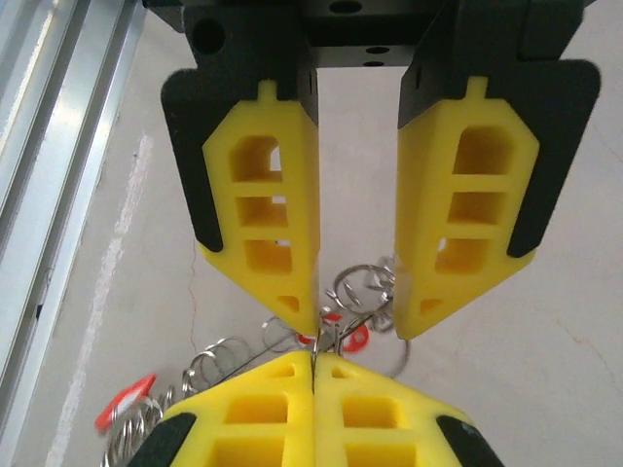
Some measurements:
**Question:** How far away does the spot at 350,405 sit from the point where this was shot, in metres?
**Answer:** around 0.071 metres

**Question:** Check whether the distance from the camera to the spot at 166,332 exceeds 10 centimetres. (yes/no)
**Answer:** yes

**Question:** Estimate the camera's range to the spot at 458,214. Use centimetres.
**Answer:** around 8.4 centimetres

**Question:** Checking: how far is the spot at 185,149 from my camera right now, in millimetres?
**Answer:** around 76 millimetres

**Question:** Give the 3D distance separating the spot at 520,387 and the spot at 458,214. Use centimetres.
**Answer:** around 23.7 centimetres

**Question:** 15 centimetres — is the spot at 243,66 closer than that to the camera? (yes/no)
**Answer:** yes

